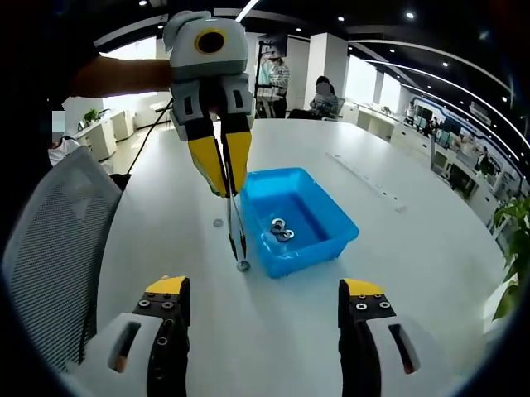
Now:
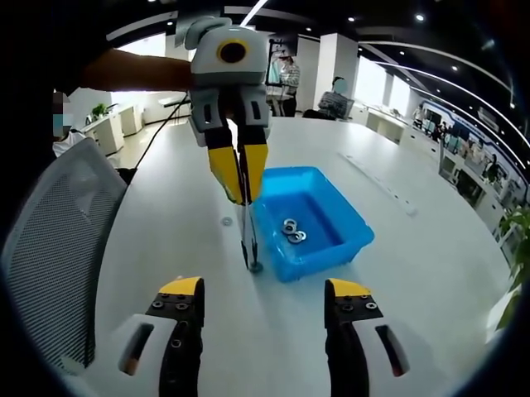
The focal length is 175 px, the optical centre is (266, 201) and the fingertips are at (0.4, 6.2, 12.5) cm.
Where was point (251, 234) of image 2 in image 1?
[239, 227]
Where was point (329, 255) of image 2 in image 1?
[316, 251]
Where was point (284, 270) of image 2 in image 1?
[272, 268]
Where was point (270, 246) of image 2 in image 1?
[259, 245]
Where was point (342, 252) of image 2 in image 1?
[329, 248]
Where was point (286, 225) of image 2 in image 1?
[274, 224]
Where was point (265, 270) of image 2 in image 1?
[253, 268]
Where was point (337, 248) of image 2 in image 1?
[323, 244]
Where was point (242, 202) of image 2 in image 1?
[226, 194]
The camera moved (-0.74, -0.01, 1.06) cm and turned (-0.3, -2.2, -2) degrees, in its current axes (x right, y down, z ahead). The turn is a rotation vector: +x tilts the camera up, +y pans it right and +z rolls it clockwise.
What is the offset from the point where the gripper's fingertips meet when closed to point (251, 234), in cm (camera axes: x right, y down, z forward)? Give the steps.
In image 1: (239, 227)
Lens distortion: small
With the camera's turn undone = (239, 227) rotated by (0.3, 2.2, 2) degrees = (245, 225)
Parallax in y = 225 - 234 = -9 px, too small to triangulate
Depth by eye ≈ 15.7 cm
Right of the camera = (x - centre x) · depth / focal length = (251 - 266) · 15.7 / 175 = -1.3 cm
Down from the camera = (y - centre y) · depth / focal length = (234 - 201) · 15.7 / 175 = 3.0 cm
From the fingertips = (right, down, depth) - fingertips = (-1.3, 3.0, 15.7) - (0.4, 6.2, 12.5) = (-1.7, -3.2, 3.2) cm
If I closed now, would that point be between the fingertips? no
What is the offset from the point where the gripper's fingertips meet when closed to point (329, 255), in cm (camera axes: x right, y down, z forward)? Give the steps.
In image 1: (316, 251)
Lens distortion: too large to triangulate
Depth by eye ≈ 15.9 cm
Right of the camera ≈ 6.1 cm
Down from the camera ≈ 5.2 cm
From the fingertips = (right, down, depth) - fingertips = (6.1, 5.2, 15.9) - (0.4, 6.2, 12.5) = (5.7, -1.0, 3.4) cm
If I closed now, would that point be between the fingertips? no
